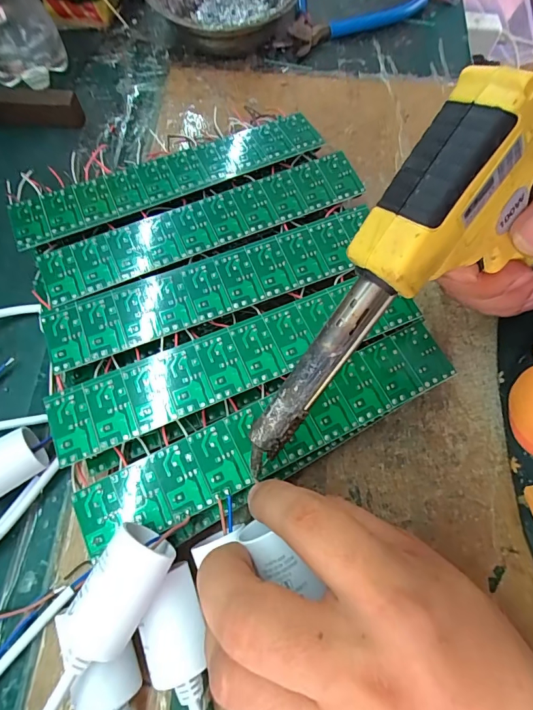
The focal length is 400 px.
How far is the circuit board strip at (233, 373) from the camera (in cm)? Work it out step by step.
Endpoints: (55, 449), (408, 300)
Physical size ≈ 20.7 cm
Apparent size = √((408 - 55)² + (449 - 300)²) = 383 px
Depth = focal length × physical size / apparent size = 400 × 20.7 / 383 = 21.6 cm
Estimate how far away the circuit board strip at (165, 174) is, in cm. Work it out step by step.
Endpoints: (11, 230), (313, 126)
Physical size ≈ 20.5 cm
Apparent size = √((313 - 11)² + (230 - 126)²) = 319 px
Depth = focal length × physical size / apparent size = 400 × 20.5 / 319 = 25.7 cm
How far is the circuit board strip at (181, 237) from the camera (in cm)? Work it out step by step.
Endpoints: (39, 283), (355, 173)
Physical size ≈ 20.6 cm
Apparent size = √((355 - 39)² + (283 - 173)²) = 335 px
Depth = focal length × physical size / apparent size = 400 × 20.6 / 335 = 24.6 cm
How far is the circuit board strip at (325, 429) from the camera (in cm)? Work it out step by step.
Endpoints: (82, 539), (448, 358)
Physical size ≈ 20.6 cm
Apparent size = √((448 - 82)² + (539 - 358)²) = 408 px
Depth = focal length × physical size / apparent size = 400 × 20.6 / 408 = 20.2 cm
